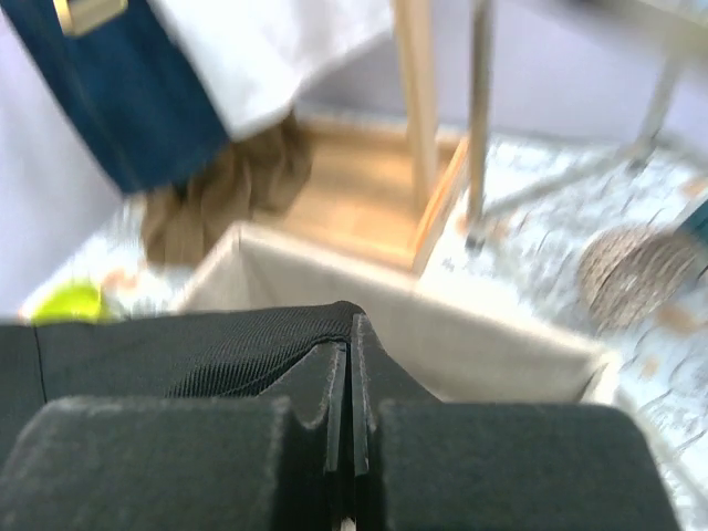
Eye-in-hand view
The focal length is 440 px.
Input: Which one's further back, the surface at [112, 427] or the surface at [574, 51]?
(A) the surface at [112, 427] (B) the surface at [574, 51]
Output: B
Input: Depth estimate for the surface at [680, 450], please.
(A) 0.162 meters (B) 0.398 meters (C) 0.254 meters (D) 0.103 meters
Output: B
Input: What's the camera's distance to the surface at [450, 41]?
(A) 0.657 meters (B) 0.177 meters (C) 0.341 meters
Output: A
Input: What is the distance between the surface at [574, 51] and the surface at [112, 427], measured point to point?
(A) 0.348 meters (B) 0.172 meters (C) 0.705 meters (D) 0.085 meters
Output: C
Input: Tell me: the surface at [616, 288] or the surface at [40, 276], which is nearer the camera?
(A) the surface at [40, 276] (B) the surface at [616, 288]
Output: B
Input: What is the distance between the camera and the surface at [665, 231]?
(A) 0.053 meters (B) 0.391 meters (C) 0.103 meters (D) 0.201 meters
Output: B
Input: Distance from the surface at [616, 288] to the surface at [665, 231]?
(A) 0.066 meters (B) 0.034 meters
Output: A
